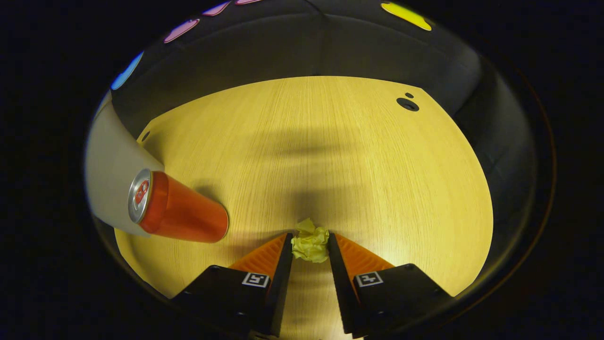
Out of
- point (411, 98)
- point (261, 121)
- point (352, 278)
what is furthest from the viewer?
point (411, 98)

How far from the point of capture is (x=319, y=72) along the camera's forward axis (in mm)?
314

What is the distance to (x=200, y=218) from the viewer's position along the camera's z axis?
0.11m

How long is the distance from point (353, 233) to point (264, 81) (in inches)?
16.57

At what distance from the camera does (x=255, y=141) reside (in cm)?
20.8

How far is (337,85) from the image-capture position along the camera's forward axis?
0.28m

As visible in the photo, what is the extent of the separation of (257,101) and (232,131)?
9.8 cm

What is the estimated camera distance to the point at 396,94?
0.26 metres

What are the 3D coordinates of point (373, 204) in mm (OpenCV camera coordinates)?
(77, 37, 150)

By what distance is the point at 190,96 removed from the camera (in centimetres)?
32.7

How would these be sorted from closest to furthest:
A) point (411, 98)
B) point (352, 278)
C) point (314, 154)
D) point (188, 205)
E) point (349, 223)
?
1. point (352, 278)
2. point (188, 205)
3. point (349, 223)
4. point (314, 154)
5. point (411, 98)

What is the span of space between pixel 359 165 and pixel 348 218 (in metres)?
0.07

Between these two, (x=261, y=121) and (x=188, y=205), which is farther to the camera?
(x=261, y=121)

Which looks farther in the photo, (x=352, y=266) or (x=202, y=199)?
(x=202, y=199)

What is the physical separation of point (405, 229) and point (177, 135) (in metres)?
0.47

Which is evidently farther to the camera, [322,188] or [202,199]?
[322,188]

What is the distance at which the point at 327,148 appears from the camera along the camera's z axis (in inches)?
7.53

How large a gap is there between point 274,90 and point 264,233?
1.042 ft

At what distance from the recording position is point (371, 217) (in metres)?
0.14

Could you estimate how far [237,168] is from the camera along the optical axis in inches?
7.36

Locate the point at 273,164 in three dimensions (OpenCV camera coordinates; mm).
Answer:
(-38, -14, 186)

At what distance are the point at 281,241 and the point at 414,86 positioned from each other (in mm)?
571

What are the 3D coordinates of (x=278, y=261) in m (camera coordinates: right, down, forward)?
(-0.018, 0.070, 0.090)
